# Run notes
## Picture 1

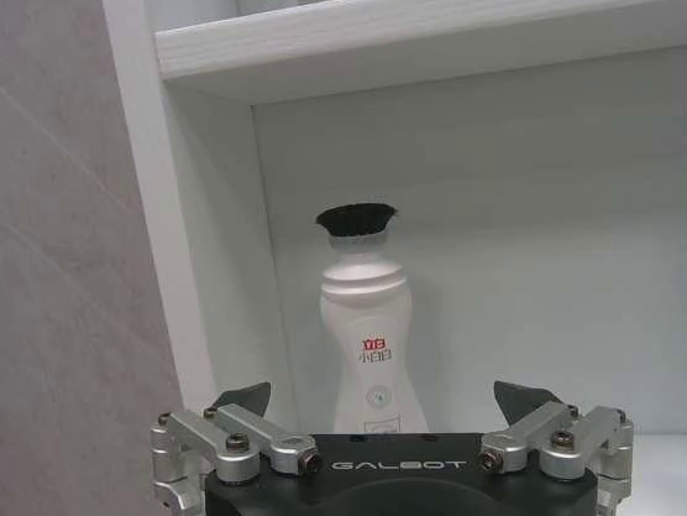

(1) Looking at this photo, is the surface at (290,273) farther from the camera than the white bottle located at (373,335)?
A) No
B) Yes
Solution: B
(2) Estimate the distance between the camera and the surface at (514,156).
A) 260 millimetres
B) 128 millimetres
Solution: A
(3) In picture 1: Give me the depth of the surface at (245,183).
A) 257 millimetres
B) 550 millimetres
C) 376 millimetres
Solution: A
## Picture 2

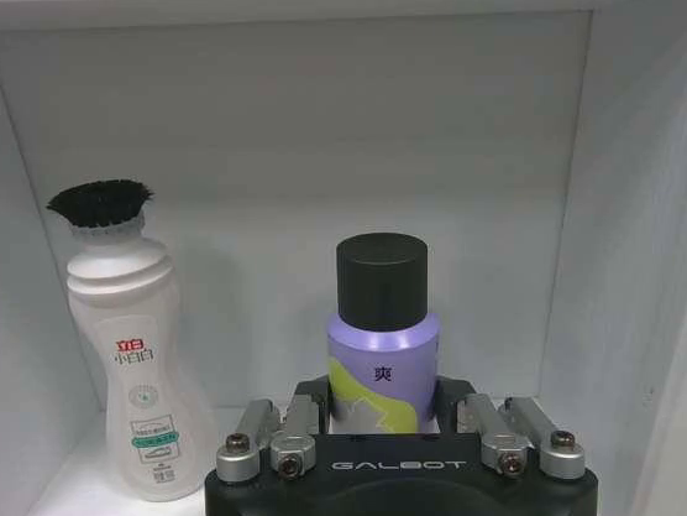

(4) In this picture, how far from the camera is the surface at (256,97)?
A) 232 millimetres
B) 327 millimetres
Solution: A
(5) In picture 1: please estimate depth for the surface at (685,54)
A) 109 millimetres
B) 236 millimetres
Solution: B
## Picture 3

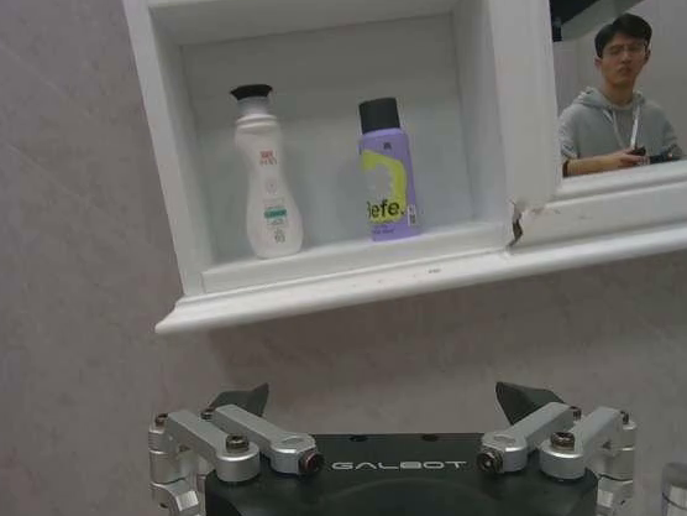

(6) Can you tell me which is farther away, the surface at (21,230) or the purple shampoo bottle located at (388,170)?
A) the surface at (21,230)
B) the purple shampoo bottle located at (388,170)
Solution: A
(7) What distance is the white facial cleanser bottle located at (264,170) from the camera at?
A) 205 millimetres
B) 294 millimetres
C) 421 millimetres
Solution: C
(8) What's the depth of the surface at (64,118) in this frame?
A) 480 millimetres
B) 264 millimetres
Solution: A
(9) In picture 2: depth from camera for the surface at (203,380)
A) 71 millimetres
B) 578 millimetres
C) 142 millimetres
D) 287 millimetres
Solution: D
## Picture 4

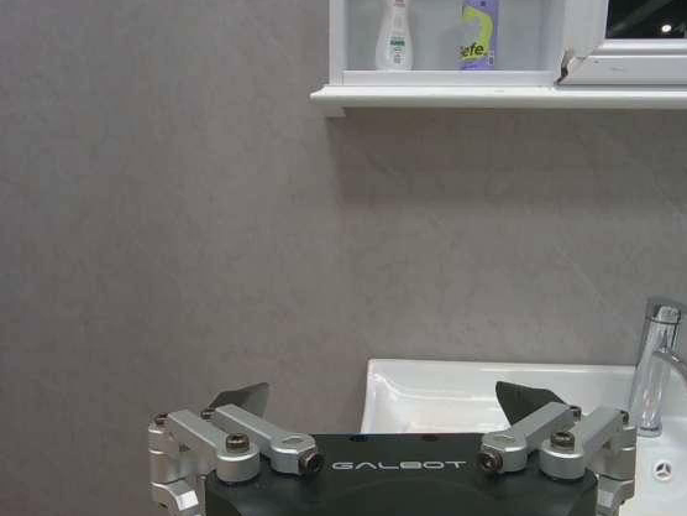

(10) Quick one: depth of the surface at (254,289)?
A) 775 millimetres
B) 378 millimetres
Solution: A
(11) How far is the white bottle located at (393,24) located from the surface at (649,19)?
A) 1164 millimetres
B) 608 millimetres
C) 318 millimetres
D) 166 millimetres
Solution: C
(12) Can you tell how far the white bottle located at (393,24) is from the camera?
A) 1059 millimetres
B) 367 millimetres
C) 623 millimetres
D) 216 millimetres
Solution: C
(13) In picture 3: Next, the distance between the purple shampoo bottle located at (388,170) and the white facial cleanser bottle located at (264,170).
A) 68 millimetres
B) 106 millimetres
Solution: B
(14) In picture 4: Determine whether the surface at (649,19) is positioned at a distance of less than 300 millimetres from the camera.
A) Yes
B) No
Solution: B
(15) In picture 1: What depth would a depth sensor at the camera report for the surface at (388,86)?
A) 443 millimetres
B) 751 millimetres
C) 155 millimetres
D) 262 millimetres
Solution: D
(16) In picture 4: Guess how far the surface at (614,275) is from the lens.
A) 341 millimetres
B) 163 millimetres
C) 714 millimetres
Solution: C
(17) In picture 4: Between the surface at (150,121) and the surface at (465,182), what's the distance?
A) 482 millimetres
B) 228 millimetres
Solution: A
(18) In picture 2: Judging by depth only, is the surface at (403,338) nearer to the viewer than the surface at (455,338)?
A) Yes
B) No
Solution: A
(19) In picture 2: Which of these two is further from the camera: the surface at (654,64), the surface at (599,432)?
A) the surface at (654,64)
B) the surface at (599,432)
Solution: B
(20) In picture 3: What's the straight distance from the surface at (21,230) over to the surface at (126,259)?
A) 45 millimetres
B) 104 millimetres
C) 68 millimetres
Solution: B
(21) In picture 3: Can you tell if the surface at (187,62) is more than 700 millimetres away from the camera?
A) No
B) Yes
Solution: A
